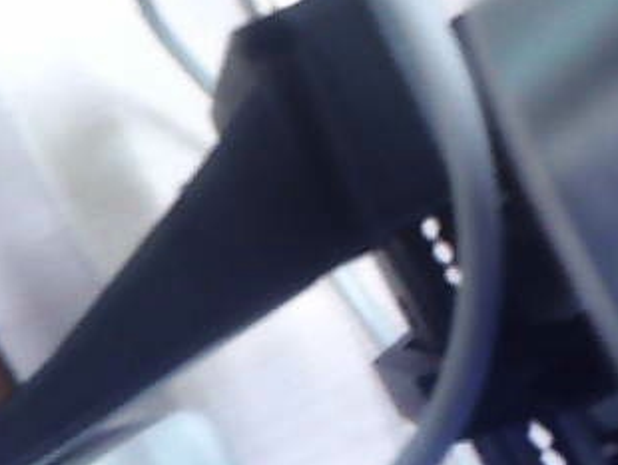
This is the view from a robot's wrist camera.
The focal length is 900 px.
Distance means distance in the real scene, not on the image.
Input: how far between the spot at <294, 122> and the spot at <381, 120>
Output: around 1.0 cm
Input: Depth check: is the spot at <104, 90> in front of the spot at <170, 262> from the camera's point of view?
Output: no
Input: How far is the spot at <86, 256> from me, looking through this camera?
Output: around 19.5 cm
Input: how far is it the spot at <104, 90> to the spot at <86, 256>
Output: around 3.6 cm
